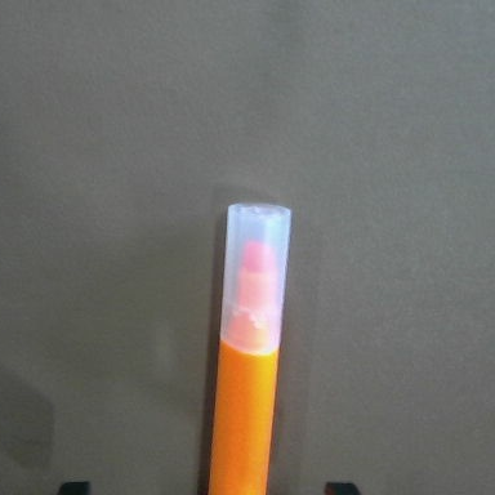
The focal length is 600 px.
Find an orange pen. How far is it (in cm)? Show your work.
Location: (257, 224)
Opposite edges: (220, 347), (277, 352)
Size in pixels = √((277 − 220)² + (352 − 347)²) = 57 px
Real size ≈ 1.4 cm
Distance = focal length × real size / size in pixels = 600 × 1.4 / 57 = 14.7 cm
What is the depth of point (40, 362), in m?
0.162
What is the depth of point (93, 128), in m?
0.153
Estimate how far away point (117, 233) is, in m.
0.157
